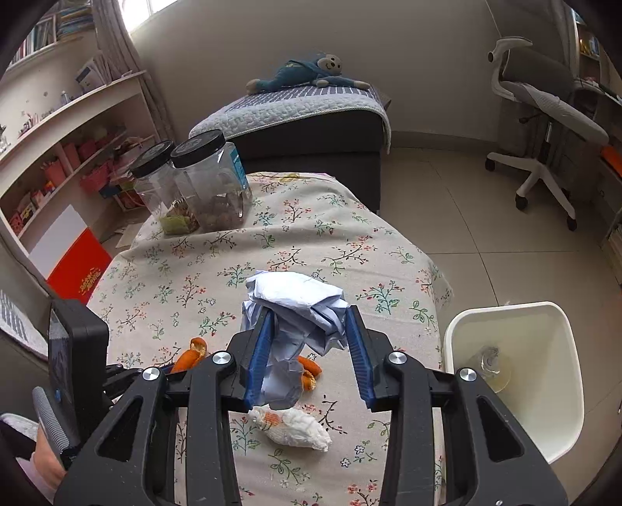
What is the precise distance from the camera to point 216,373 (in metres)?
0.068

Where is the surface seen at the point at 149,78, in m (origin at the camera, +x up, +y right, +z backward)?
(0.962, -0.885, -0.811)

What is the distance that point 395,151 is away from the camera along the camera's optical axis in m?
1.090

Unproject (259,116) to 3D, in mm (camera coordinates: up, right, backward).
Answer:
(353, -133, -535)

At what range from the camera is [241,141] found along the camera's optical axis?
1.893 feet

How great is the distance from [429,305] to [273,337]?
0.210m

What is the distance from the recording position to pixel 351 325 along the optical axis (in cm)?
10.1

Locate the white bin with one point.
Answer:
(517, 373)

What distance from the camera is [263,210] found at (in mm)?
405

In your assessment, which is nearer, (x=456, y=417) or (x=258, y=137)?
(x=456, y=417)

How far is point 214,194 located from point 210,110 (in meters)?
1.061

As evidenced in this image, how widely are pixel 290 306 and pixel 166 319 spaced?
27.5 centimetres

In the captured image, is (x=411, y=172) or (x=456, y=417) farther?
(x=411, y=172)

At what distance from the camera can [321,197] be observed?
41.8 cm

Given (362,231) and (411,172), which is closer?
(362,231)

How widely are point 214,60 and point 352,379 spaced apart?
1360mm

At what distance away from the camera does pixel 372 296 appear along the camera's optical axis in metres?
0.274

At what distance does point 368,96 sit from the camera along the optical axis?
52.7 cm
